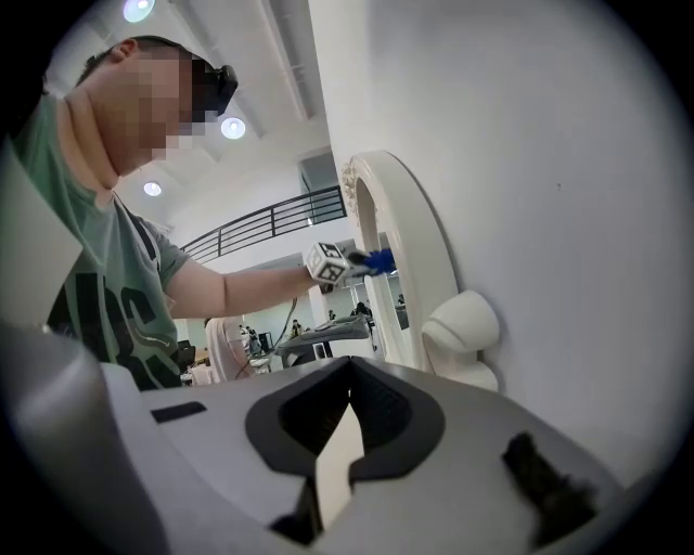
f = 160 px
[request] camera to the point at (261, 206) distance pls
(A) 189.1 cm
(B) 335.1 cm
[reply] B
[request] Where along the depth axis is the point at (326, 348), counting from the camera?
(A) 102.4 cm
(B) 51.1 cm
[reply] A
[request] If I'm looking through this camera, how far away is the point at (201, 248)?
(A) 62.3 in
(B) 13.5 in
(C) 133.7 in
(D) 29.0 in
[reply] C
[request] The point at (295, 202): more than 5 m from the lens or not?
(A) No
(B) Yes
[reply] A
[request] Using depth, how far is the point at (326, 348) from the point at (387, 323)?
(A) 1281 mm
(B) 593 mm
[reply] B
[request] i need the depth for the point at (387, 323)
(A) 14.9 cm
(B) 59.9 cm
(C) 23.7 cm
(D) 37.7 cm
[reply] B
